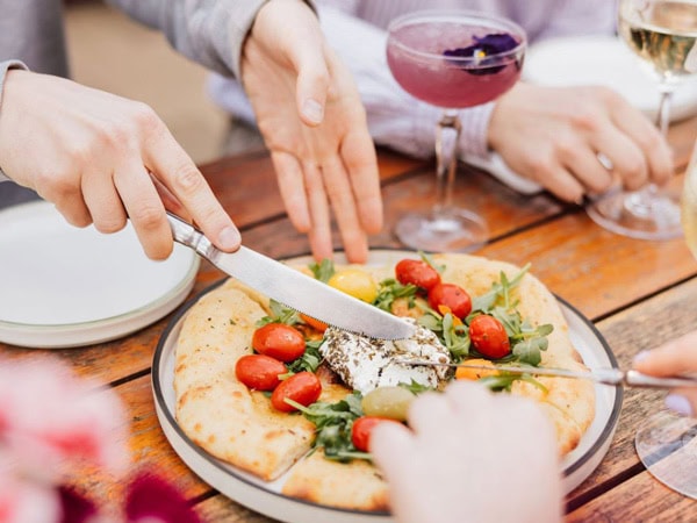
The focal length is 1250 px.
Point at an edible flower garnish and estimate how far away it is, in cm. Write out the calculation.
Position in the image: (484, 54)
Edges: (448, 61), (518, 43)
Size in the image = sqrt((518 - 448)**2 + (61 - 43)**2) = 72 px
Actual size ~ 4.9 cm
Depth = focal length * actual size / size in the image = 1250 * 4.9 / 72 = 85.1 cm
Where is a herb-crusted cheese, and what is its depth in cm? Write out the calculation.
Position in the image: (382, 359)
Edges: (321, 353), (448, 362)
Size in the image = sqrt((448 - 321)**2 + (362 - 353)**2) = 127 px
Actual size ~ 7.0 cm
Depth = focal length * actual size / size in the image = 1250 * 7.0 / 127 = 68.9 cm
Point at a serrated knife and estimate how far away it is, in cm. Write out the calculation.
Position in the image: (293, 287)
Edges: (172, 231), (409, 336)
Size in the image = sqrt((409 - 172)**2 + (336 - 231)**2) = 259 px
Actual size ~ 14.6 cm
Depth = focal length * actual size / size in the image = 1250 * 14.6 / 259 = 70.5 cm
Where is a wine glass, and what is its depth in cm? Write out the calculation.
Position in the image: (452, 85)
Edges: (440, 250), (459, 11)
Size in the image = sqrt((459 - 440)**2 + (250 - 11)**2) = 240 px
Actual size ~ 16.8 cm
Depth = focal length * actual size / size in the image = 1250 * 16.8 / 240 = 87.5 cm
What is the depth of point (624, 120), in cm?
95.0
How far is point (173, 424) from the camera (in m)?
0.658
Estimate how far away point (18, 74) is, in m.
0.738
